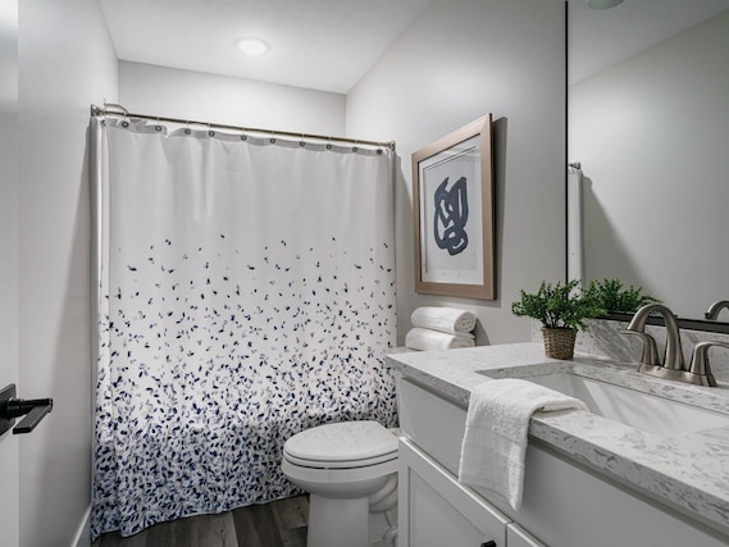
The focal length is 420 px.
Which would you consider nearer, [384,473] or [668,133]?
[668,133]

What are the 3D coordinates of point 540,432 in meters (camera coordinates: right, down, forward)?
(0.29, 0.26, 0.70)

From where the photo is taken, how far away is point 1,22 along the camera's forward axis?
0.70m

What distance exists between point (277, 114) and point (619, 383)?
270 cm

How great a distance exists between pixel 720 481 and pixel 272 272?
189 cm

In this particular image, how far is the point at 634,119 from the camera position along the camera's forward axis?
1150 millimetres

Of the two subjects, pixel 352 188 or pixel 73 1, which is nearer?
pixel 73 1

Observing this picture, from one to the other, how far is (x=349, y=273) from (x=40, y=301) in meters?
1.37

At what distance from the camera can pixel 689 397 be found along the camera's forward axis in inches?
35.1

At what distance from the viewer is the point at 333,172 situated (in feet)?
7.54

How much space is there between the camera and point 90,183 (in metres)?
1.86

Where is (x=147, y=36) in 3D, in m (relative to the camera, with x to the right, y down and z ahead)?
(-1.23, -1.35, 2.35)

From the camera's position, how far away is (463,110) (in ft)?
6.01

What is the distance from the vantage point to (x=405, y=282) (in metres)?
2.40

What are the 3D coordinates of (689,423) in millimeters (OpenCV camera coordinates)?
(672, 310, 880)

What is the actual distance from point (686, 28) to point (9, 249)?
1.57 metres

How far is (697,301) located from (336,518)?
145 cm

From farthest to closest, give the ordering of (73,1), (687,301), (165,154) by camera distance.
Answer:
(165,154) > (73,1) > (687,301)

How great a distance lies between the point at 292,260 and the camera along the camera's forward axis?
219 centimetres

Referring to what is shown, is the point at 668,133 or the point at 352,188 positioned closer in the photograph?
the point at 668,133

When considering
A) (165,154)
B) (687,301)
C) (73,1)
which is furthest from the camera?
(165,154)

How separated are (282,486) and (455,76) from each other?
2.18 meters

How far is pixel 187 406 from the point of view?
1.98 meters
